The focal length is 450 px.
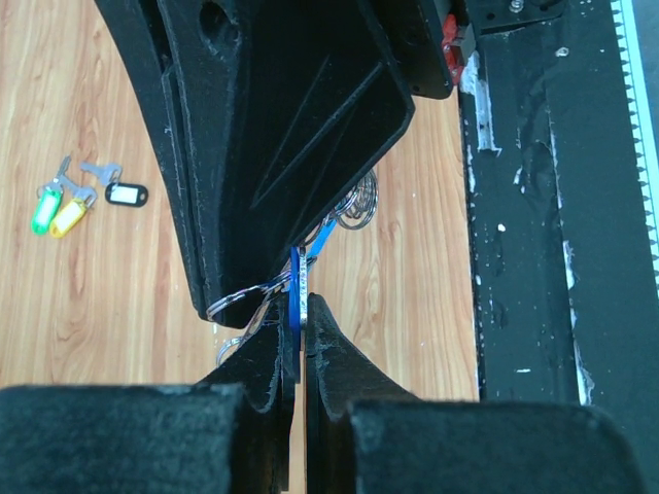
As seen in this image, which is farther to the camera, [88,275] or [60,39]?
[60,39]

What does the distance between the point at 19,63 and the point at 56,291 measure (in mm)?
280

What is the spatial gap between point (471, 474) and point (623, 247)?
13.96 inches

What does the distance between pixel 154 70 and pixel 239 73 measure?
0.023 m

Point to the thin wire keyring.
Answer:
(228,302)

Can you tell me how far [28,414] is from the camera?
3.2 cm

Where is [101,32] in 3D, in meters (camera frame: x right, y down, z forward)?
(-0.251, -0.236, 0.473)

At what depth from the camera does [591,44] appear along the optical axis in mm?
359

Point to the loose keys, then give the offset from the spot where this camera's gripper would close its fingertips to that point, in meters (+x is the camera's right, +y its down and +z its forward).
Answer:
(80, 204), offset (-0.236, -0.061, 0.277)

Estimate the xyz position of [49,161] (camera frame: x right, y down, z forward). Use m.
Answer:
(-0.296, -0.091, 0.451)

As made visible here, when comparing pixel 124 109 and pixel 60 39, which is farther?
pixel 60 39

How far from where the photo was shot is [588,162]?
34.3 centimetres

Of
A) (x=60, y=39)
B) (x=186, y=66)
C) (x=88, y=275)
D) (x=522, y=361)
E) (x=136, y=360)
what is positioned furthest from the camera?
(x=60, y=39)

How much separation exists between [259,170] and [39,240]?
0.435 meters

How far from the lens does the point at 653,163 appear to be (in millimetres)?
334

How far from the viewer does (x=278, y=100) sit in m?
0.096

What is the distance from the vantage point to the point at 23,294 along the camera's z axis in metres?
0.425

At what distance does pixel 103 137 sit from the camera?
17.45 inches

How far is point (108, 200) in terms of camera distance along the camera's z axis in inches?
16.58
